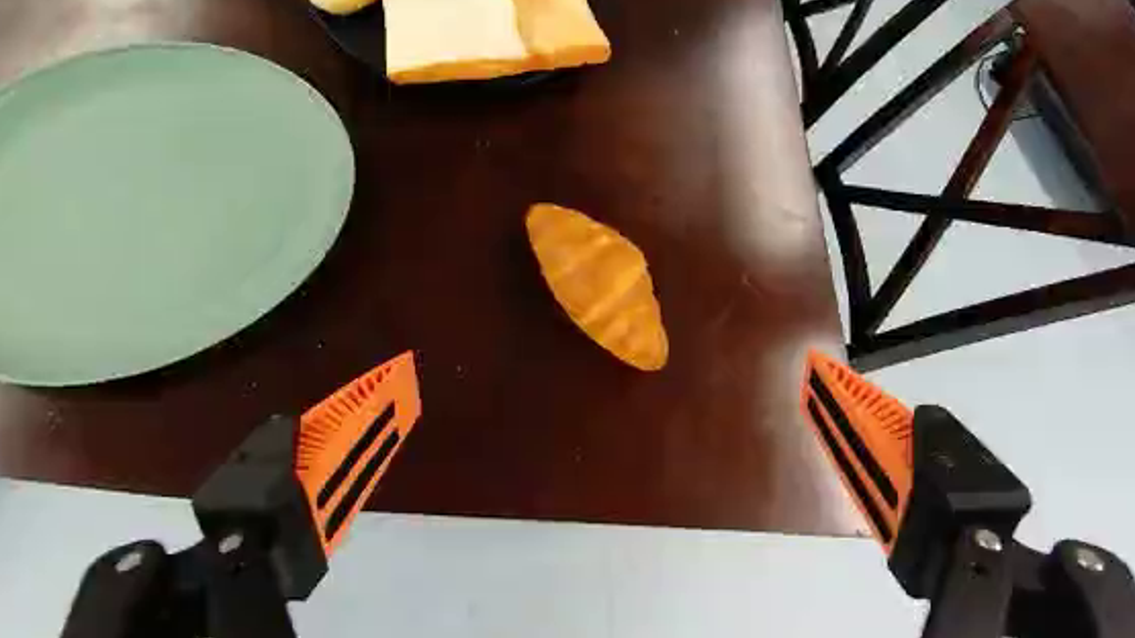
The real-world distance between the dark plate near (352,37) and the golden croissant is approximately 12 inches.
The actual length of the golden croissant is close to 5 inches.
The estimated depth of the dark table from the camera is 13 inches.
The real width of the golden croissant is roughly 3 inches.
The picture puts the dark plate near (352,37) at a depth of 16 inches.
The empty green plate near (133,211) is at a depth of 12 inches.
